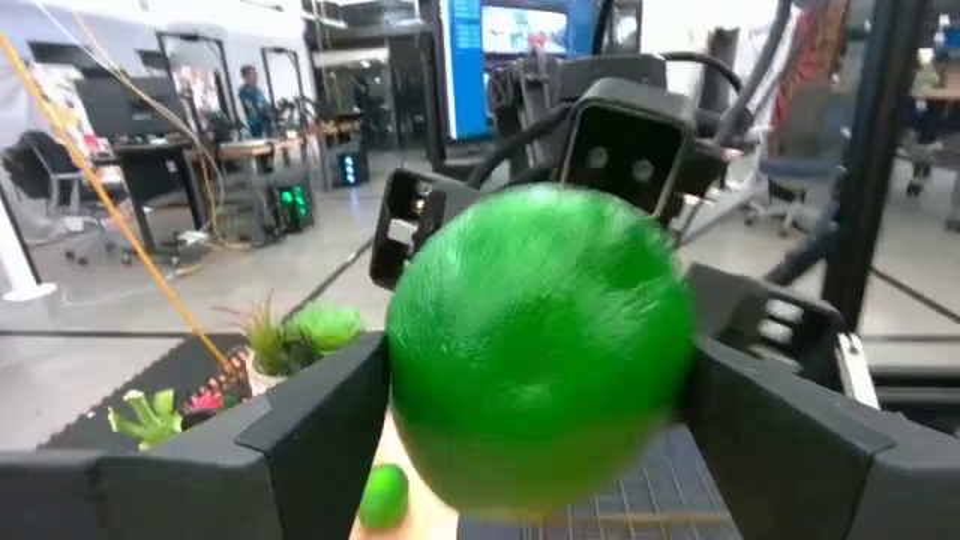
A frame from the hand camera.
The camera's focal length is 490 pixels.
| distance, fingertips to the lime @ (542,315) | 29 millimeters. |
